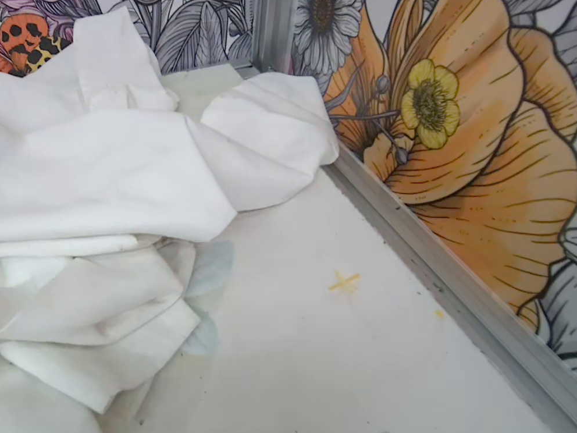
Estimate the distance that separates the spot at (x=45, y=217) and the spot at (x=116, y=238). Measure in cm.
Answer: 3.8
By what amount is the spot at (x=45, y=217) deeper than the spot at (x=3, y=413)? Measure in cm.
Answer: 4.7
Which one is less deep in the scene, the spot at (x=113, y=149) or the spot at (x=114, y=352)?
Answer: spot at (x=114, y=352)
Could you estimate how far the spot at (x=202, y=233) is from the camera? Measure in cm.
Answer: 20.2
At what distance from the camera does the spot at (x=116, y=238) appear? Measure in cm.
Answer: 18.8
From this vantage point, how far off is the spot at (x=383, y=422)? Measure in cm.
Answer: 21.1
